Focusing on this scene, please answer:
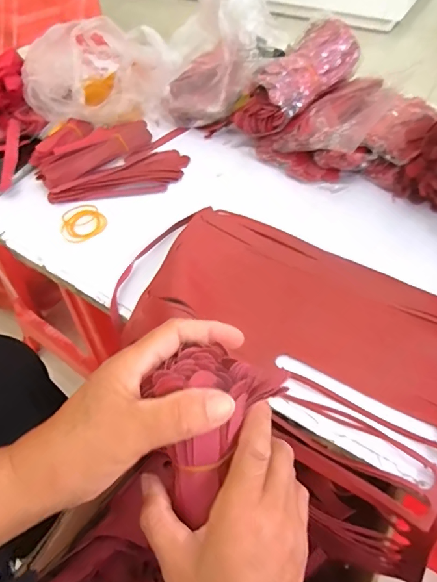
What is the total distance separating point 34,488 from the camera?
0.248m

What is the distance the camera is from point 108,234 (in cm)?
52.6

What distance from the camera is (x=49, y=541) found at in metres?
0.546

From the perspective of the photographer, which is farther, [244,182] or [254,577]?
[244,182]

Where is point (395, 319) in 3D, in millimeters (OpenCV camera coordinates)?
(171, 28, 426)

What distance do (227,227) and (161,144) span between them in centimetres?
21.0

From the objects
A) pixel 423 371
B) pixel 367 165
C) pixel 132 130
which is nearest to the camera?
pixel 423 371

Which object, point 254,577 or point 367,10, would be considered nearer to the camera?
point 254,577

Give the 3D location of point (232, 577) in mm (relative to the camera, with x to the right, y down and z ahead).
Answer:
(8, 164, 252)

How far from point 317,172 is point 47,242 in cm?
34.3

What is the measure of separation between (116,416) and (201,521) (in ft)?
0.311

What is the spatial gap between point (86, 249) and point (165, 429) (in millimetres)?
317

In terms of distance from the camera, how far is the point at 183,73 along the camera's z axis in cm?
63.2

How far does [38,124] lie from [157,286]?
36.7cm

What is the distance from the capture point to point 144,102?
0.644 m

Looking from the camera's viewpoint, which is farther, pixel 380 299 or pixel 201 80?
pixel 201 80

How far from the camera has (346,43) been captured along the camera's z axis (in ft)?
1.889

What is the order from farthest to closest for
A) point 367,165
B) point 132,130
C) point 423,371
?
1. point 132,130
2. point 367,165
3. point 423,371

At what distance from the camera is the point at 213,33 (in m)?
0.656

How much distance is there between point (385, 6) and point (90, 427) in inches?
80.08

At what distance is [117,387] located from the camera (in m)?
0.266

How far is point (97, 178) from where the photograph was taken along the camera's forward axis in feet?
1.911

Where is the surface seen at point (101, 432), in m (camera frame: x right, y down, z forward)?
(-0.067, 0.081, 0.253)
